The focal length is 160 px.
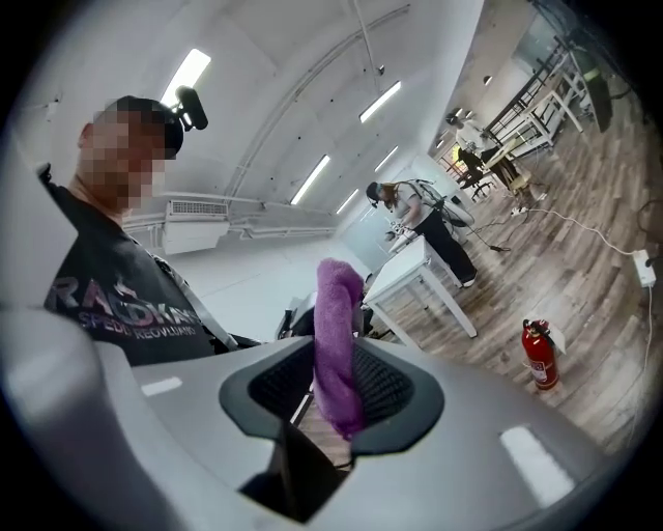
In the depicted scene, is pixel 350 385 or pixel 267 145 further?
pixel 267 145

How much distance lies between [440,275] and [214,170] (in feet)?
12.243

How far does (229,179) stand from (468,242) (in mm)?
3973

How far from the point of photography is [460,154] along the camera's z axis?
8.067ft

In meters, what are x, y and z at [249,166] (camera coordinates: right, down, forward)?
(-1.406, -1.560, 2.146)

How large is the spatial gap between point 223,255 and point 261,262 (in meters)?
0.780

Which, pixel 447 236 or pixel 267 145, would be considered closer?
pixel 447 236

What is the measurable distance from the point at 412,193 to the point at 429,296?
4.367 ft

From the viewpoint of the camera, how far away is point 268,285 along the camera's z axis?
2798 millimetres

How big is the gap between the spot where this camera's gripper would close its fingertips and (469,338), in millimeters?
1379

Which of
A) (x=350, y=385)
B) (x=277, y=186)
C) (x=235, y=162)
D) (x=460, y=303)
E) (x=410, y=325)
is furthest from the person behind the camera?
(x=277, y=186)

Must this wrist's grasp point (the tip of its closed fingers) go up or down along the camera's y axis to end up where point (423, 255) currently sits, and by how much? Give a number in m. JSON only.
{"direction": "up", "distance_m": 0.092}

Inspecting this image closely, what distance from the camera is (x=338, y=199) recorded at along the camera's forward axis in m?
5.863

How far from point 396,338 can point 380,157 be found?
571.0 cm

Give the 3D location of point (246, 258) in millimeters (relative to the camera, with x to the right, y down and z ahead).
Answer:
(-1738, -58, 2819)

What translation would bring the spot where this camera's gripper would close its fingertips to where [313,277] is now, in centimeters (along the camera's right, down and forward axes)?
(-54.6, 34.9, 385.2)

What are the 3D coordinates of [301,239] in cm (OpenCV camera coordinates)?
(-106.3, -73.0, 494.3)

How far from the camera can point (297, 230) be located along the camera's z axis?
417.5cm

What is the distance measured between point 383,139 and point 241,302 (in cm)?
637.1

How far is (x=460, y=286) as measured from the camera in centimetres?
143.4

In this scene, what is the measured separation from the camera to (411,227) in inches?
58.50

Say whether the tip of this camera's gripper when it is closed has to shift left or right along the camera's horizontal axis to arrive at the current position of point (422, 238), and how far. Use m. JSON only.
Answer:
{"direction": "right", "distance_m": 0.824}

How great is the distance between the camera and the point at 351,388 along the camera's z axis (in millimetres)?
86

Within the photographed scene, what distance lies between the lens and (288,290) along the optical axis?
3047 mm

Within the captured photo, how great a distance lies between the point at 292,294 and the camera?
3.069m

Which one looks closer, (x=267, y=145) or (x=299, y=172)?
(x=267, y=145)

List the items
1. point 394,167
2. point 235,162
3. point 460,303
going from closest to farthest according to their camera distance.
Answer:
point 460,303 → point 235,162 → point 394,167
